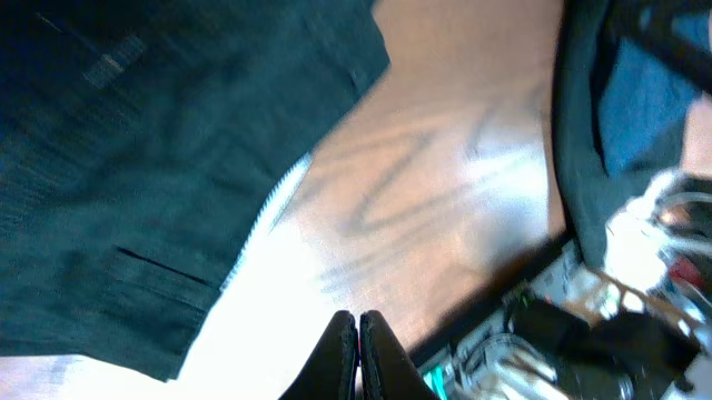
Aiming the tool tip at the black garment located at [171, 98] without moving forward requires 0.10 metres to the left and 0.04 metres up.
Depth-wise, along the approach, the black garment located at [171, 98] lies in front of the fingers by 0.12 metres.
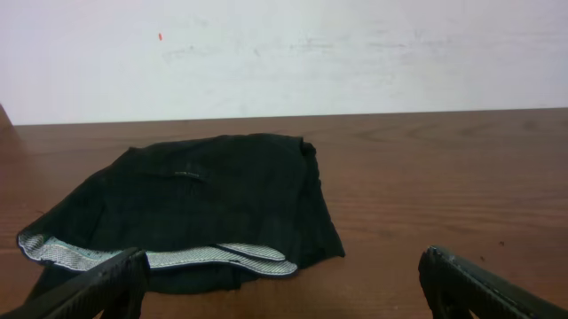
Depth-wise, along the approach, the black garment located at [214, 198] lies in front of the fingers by 0.18 metres.
